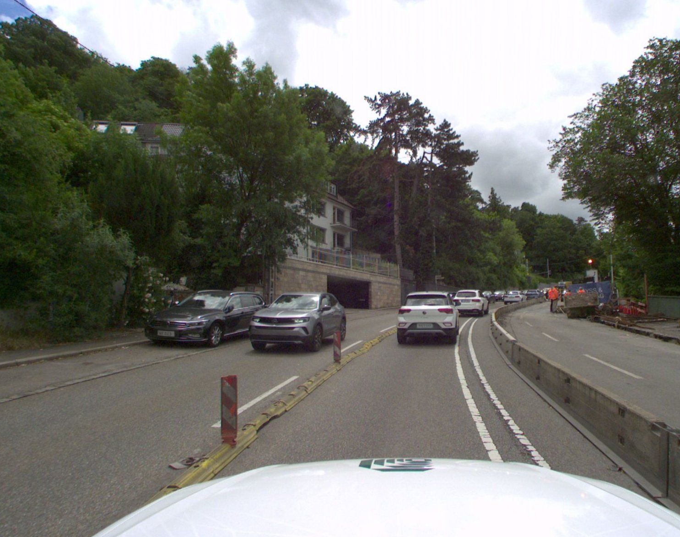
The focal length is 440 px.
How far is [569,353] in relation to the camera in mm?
10221

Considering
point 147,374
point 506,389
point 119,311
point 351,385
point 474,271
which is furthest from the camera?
point 474,271

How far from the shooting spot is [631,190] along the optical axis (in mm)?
22581

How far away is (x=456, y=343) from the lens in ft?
41.2

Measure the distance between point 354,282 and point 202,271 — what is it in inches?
634

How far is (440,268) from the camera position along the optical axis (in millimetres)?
45844

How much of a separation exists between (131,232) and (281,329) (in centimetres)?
564

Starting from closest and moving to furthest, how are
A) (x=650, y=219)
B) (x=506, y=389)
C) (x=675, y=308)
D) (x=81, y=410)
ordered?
(x=81, y=410)
(x=506, y=389)
(x=675, y=308)
(x=650, y=219)

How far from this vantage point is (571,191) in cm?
2451

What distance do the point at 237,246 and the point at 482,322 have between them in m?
12.1

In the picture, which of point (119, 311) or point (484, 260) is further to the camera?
point (484, 260)

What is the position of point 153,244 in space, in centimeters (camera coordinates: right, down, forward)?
(-574, -73, 1479)

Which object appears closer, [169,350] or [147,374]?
[147,374]

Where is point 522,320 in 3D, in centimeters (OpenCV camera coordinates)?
(946, 266, 2174)

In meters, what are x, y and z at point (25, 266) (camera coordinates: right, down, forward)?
(-7.81, -0.01, 12.23)

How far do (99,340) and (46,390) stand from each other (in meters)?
5.82

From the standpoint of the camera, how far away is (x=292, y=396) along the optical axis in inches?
243

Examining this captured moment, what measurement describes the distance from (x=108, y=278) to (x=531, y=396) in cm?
1110

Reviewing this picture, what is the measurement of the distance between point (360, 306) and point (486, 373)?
1144 inches

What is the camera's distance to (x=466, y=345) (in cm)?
1223

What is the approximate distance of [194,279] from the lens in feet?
74.3

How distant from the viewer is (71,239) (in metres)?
11.7

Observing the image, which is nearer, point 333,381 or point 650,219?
point 333,381
